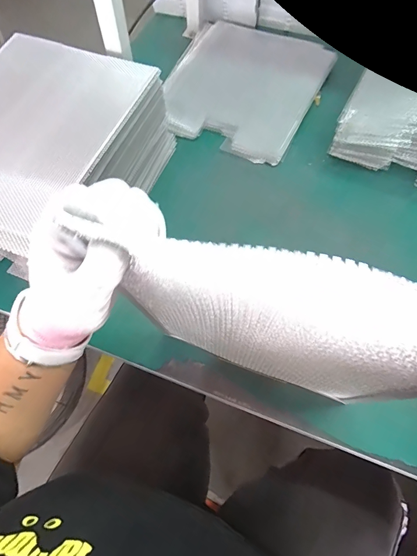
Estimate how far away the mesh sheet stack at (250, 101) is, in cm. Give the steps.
Endpoints: (176, 62), (309, 109)
True span ≈ 28.8 cm
Apparent span = √((309 - 176)² + (109 - 62)²) = 141 px
Focal length ≈ 350 px
Distance = focal length · true span / apparent span = 350 · 28.8 / 141 = 71.5 cm
